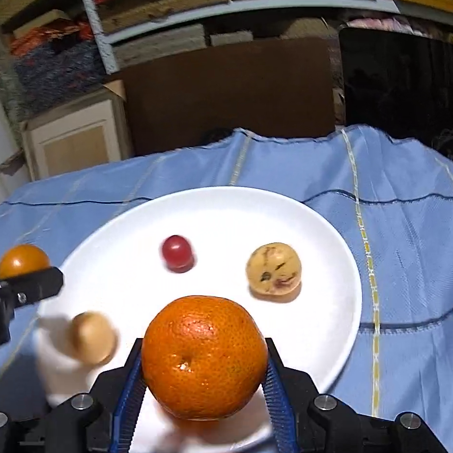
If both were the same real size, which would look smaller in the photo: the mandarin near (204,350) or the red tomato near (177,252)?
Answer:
the red tomato
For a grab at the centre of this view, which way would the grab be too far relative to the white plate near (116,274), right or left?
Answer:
right
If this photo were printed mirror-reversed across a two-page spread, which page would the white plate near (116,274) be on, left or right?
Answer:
right
